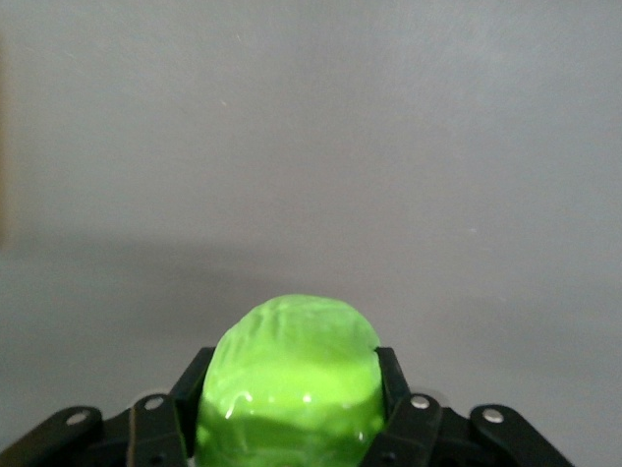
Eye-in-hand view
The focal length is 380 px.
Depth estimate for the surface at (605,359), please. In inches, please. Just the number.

17.0

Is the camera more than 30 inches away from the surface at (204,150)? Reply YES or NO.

NO

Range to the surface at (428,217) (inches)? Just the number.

16.1

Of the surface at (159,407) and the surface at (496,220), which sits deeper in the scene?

surface at (496,220)

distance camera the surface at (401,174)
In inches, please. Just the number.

15.7

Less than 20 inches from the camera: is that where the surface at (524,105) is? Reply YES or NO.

YES

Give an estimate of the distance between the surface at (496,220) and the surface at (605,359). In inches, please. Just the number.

8.5

